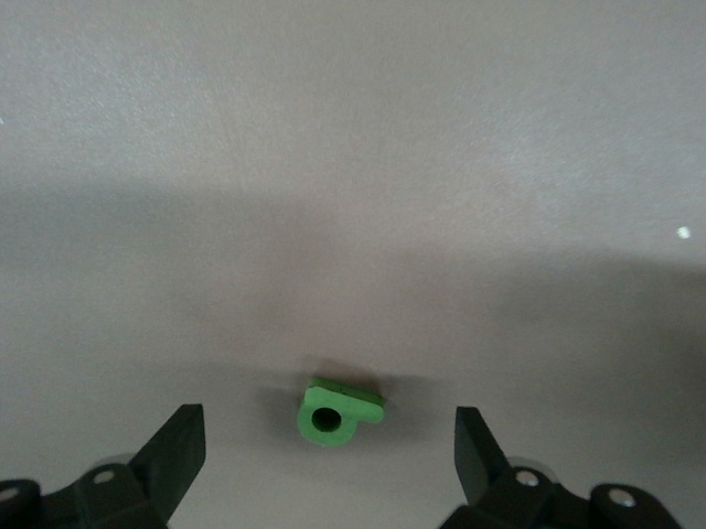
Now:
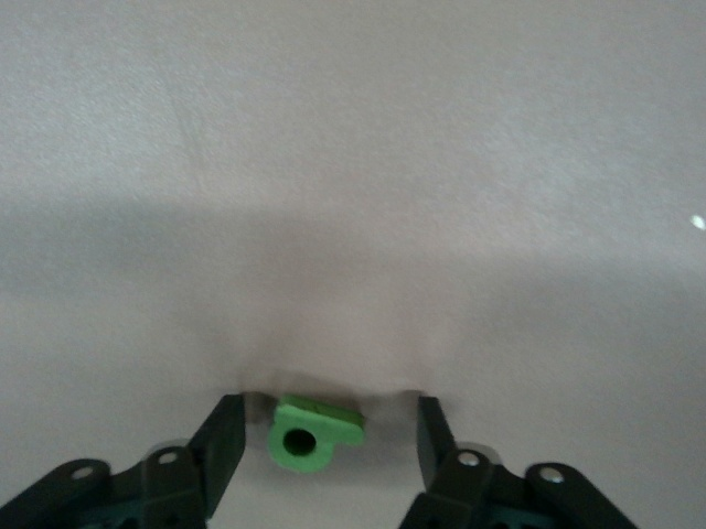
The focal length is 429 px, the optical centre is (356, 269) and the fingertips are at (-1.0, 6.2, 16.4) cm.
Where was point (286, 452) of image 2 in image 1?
[314, 428]
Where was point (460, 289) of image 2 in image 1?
[472, 286]
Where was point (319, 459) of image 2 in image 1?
[343, 434]
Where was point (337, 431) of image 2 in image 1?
[359, 410]
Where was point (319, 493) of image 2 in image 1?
[341, 464]
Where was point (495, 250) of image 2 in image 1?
[505, 252]
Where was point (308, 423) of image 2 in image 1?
[335, 402]
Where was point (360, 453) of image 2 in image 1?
[379, 429]
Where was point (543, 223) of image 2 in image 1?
[548, 229]
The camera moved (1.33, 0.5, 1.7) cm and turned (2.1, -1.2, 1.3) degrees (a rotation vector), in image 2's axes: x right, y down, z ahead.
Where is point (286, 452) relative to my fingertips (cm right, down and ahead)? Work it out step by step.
Match in image 1: (314, 428)
Lens distortion: small
With the camera's turn undone = (314, 428) rotated by (-2.1, 1.2, -1.3) degrees = (326, 447)
Parallax in x = 326 - 286 = 40 px
Pixels from centre = 326 - 356 = -30 px
Depth = (focal length * move right - pixels from centre * move ahead) / parallax = (429 * 1.33 - (-30) * 1.7) / 40 = (570.57 - (-51)) / 40 = 621.57 / 40 = 15.5 cm
Right of the camera = (x - centre x) * depth / focal length = (286 - 356) * 15.5 / 429 = -2.5 cm
Down from the camera = (y - centre y) * depth / focal length = (452 - 269) * 15.5 / 429 = 6.6 cm
Offset = (right, down, depth) - fingertips = (-2.5, 6.6, 15.5) - (-1.0, 6.2, 16.4) = (-1.5, 0.4, -0.9) cm
Is that point where the fingertips would close? yes
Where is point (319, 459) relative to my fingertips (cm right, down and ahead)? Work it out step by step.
Match in image 1: (343, 434)
Lens distortion: small
With the camera's turn undone = (343, 434) rotated by (-2.1, 1.2, -1.3) degrees = (356, 452)
Parallax in x = 356 - 319 = 37 px
Pixels from centre = 356 - 356 = 0 px
Depth = (focal length * move right - pixels from centre * move ahead) / parallax = (429 * 1.33 - 0 * 1.7) / 37 = (570.57 - 0) / 37 = 570.57 / 37 = 15.4 cm
Right of the camera = (x - centre x) * depth / focal length = (319 - 356) * 15.4 / 429 = -1.3 cm
Down from the camera = (y - centre y) * depth / focal length = (459 - 269) * 15.4 / 429 = 6.8 cm
Offset = (right, down, depth) - fingertips = (-1.3, 6.8, 15.4) - (-1.0, 6.2, 16.4) = (-0.3, 0.6, -1.0) cm
Is that point where the fingertips would close? yes
